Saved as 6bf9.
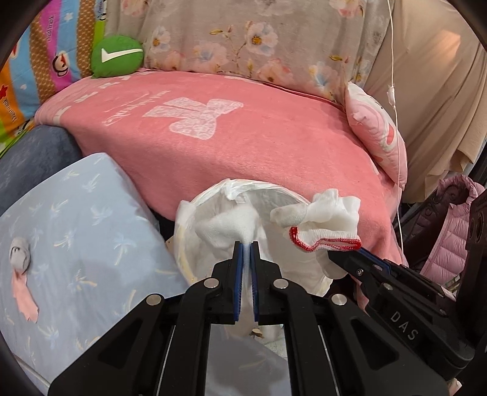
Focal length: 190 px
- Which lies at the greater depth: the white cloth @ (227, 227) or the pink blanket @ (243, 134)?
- the pink blanket
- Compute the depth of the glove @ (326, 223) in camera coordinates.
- 126 millimeters
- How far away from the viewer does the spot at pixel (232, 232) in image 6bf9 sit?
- 121 millimeters
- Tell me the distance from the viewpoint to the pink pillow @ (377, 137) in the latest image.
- 490 millimeters
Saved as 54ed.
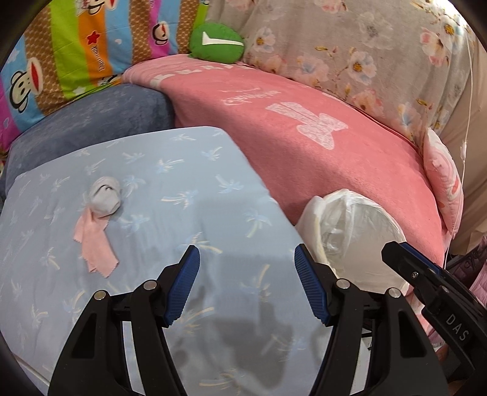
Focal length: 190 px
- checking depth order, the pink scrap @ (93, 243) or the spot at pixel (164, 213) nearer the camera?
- the pink scrap @ (93, 243)
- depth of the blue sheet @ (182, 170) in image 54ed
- 319 millimeters
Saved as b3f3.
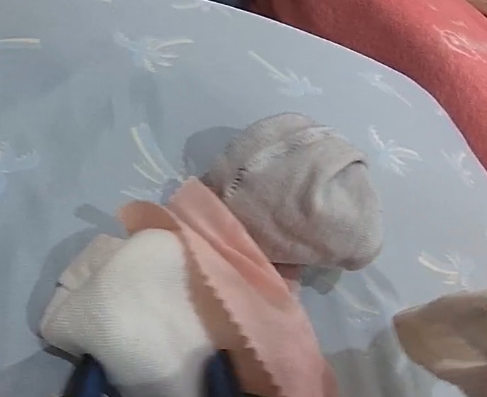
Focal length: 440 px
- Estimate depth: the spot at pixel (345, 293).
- 183 millimeters
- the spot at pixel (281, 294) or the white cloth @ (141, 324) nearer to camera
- the white cloth @ (141, 324)
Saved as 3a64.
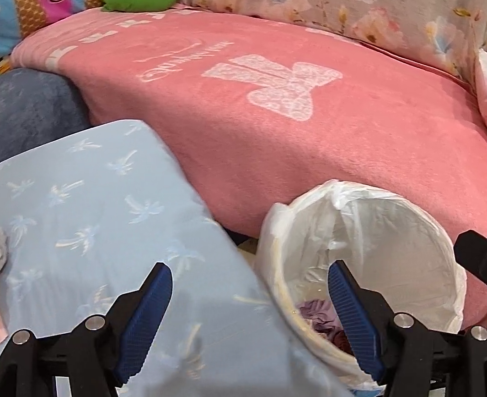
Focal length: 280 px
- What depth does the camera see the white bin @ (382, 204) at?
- 359 millimeters
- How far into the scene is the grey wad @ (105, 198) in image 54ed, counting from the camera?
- 200 millimeters
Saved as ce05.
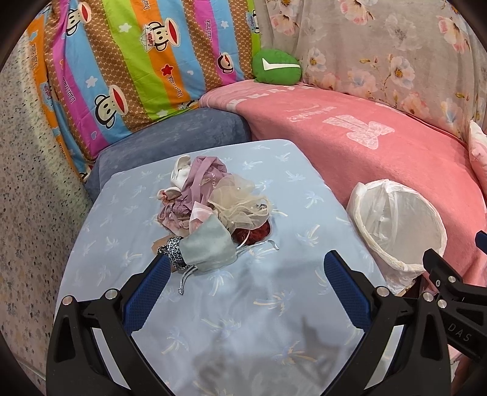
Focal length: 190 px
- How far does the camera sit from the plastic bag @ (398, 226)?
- 391 millimeters
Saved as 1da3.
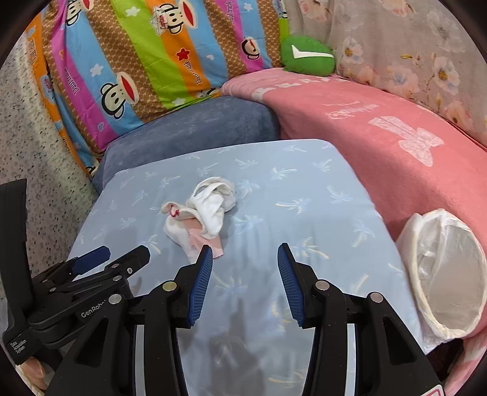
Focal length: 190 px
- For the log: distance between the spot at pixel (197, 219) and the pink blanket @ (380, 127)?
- 489 millimeters
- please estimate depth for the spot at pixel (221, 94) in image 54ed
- 488 millimeters
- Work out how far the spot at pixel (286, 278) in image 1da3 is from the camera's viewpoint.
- 100 millimeters
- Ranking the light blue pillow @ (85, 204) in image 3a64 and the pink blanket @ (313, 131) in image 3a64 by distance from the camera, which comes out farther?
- the pink blanket
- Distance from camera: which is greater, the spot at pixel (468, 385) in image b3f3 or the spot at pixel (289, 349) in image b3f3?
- the spot at pixel (289, 349) in image b3f3
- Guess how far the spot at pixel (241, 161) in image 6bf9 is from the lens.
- 351 millimeters
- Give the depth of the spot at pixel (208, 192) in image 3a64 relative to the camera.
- 508 millimeters
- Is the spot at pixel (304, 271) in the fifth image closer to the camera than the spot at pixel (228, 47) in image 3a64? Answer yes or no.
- yes
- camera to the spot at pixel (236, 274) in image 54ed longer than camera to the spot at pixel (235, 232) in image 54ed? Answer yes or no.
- no
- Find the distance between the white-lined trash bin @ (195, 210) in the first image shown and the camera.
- 283 millimeters
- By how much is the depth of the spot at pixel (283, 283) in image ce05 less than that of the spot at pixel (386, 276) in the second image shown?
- 44 millimeters
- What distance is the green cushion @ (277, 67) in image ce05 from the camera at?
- 1051 millimeters
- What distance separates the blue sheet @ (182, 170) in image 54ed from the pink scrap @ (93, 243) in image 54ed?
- 197 millimeters
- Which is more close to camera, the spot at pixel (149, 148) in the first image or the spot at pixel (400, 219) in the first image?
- the spot at pixel (149, 148) in the first image
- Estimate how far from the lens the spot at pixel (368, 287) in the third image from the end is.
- 440 millimeters
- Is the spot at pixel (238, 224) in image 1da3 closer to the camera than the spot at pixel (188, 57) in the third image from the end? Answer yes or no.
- yes
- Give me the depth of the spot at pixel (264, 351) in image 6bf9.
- 174 millimeters
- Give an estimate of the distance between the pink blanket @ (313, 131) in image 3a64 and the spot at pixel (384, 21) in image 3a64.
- 667 millimeters
